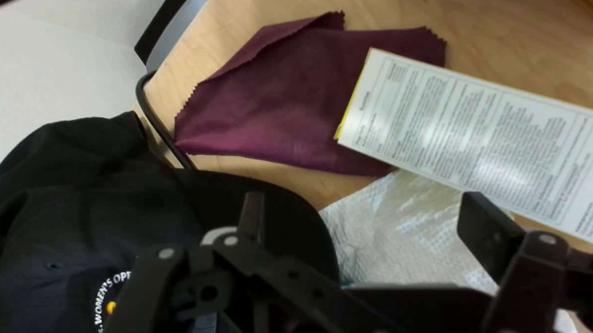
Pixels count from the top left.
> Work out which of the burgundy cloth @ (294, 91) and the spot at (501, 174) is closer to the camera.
The spot at (501, 174), I think.
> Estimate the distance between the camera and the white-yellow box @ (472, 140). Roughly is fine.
Estimated at 6 inches.
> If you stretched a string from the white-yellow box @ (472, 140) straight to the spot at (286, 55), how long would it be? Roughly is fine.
It's about 5 inches.
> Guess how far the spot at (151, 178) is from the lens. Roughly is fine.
The depth is 9 inches.
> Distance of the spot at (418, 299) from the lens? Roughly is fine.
Looks like 4 inches.
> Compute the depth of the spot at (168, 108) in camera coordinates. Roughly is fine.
Maybe 11 inches.
